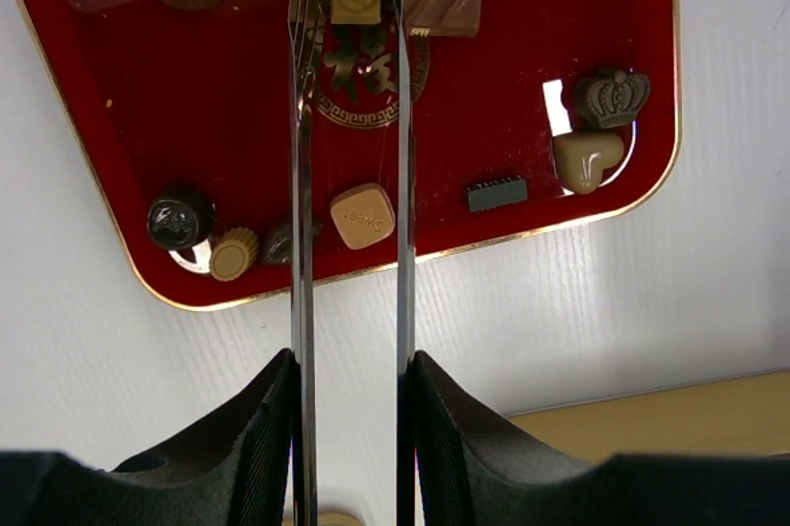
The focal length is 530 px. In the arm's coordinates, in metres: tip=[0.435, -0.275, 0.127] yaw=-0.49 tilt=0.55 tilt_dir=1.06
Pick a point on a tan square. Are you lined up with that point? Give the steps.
Tan square: pixel (360, 210)
Going straight down, the gripper lands at: (352, 275)
Error right in the picture ≈ 0.003 m
Error up in the picture ≈ 0.028 m
Picture right, in the arm's axes = (cos(yaw), sin(yaw)) = (cos(-0.49), sin(-0.49)) = (0.882, -0.471)
Picture up, in the arm's axes = (-sin(yaw), cos(yaw)) = (0.471, 0.882)
Move = error right × picture right + error up × picture up = 0.003 × (0.882, -0.471) + 0.028 × (0.471, 0.882) = (0.016, 0.023) m
Goal = tip + move = (0.435, -0.275) + (0.016, 0.023) = (0.451, -0.252) m
Length of the move = √(0.016² + 0.023²) = 0.028 m
Lined up (within 0.02 m)? 0.028 ≥ 0.02, so no
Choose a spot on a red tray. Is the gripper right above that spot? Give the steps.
Red tray: pixel (178, 95)
Going straight down, the gripper lands at: (352, 275)
Error right in the picture ≈ -0.074 m
Error up in the picture ≈ 0.076 m
Picture right, in the arm's axes = (cos(yaw), sin(yaw)) = (cos(-0.49), sin(-0.49)) = (0.882, -0.471)
Picture up, in the arm's axes = (-sin(yaw), cos(yaw)) = (0.471, 0.882)
Move = error right × picture right + error up × picture up = -0.074 × (0.882, -0.471) + 0.076 × (0.471, 0.882) = (-0.029, 0.102) m
Goal = tip + move = (0.435, -0.275) + (-0.029, 0.102) = (0.406, -0.173) m
Length of the move = √((-0.029)² + 0.102²) = 0.106 m
Lined up (within 0.02 m)? 0.106 ≥ 0.02, so no
